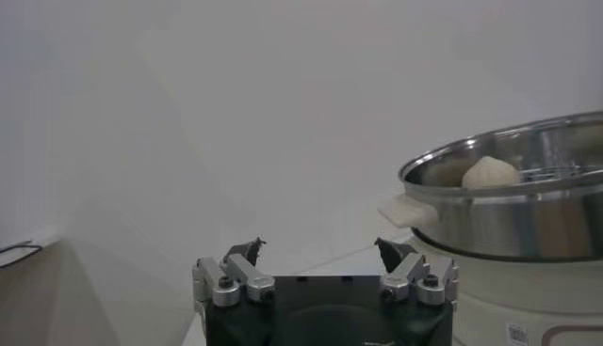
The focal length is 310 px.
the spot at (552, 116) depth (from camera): 0.749 m
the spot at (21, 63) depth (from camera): 0.589 m
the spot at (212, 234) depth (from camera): 0.702 m
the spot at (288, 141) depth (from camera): 0.685 m
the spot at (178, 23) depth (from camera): 0.612 m
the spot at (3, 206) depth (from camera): 0.631 m
